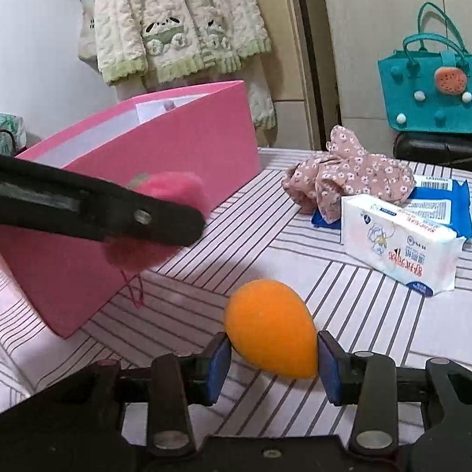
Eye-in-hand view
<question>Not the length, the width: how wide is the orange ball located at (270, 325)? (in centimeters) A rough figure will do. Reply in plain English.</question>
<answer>A grasp on the orange ball located at (270, 325) requires a jaw opening of about 4cm.</answer>
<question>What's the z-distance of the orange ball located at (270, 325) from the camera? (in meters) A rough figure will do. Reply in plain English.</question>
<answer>From the viewpoint of this photo, the orange ball located at (270, 325) is 0.13m away.</answer>
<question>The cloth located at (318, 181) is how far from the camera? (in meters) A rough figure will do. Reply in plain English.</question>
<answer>From the lens, the cloth located at (318, 181) is about 0.25m away.</answer>
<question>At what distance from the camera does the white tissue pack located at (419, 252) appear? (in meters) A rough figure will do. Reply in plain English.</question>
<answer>The distance from the camera to the white tissue pack located at (419, 252) is 0.19m.</answer>
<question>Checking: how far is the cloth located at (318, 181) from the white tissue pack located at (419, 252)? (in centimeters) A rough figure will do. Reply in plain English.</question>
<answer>Measured point to point, the cloth located at (318, 181) and the white tissue pack located at (419, 252) are 9cm apart.</answer>
